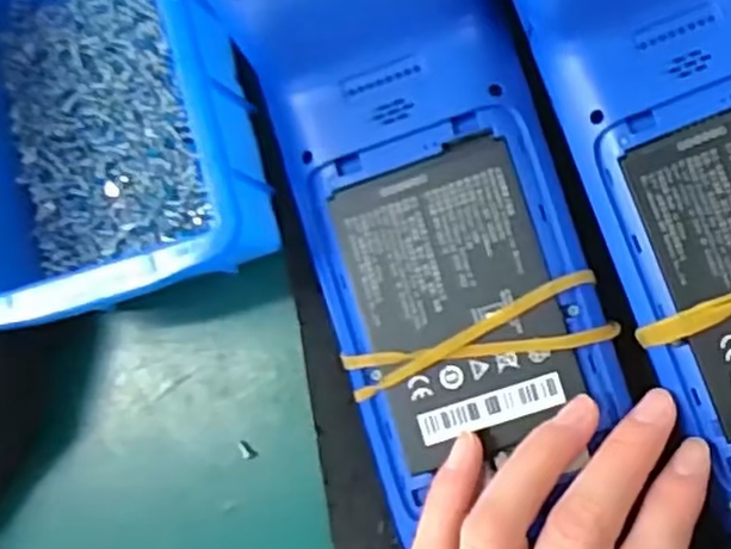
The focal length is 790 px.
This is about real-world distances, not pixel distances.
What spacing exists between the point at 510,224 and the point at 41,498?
0.658 feet

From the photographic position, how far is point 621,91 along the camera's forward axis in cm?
22.7

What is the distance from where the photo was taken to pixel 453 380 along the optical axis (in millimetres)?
238

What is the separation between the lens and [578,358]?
22.8 cm

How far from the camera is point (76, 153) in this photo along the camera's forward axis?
30.6 cm

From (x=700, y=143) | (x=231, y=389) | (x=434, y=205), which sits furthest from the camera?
(x=231, y=389)

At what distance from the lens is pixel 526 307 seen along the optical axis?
23.2 centimetres

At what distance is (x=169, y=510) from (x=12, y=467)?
0.059m

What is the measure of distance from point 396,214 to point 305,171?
0.106 ft

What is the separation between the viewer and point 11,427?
0.999 feet

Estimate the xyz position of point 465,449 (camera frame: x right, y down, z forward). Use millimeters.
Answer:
(30, 51, 228)

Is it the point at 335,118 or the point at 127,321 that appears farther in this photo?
the point at 127,321

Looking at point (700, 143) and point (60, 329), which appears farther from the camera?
point (60, 329)

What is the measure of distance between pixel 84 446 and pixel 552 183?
0.195 metres

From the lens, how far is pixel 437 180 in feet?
0.801

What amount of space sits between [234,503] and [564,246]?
0.488ft

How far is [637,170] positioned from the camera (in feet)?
0.738

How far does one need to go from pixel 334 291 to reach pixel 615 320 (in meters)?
0.089

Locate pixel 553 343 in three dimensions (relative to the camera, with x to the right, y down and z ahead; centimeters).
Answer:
(5.6, 2.0, 22.9)

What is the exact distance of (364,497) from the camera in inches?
10.38

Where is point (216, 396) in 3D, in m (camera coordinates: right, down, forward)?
(-0.050, 0.043, 0.293)

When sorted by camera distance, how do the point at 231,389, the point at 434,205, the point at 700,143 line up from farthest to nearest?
1. the point at 231,389
2. the point at 434,205
3. the point at 700,143
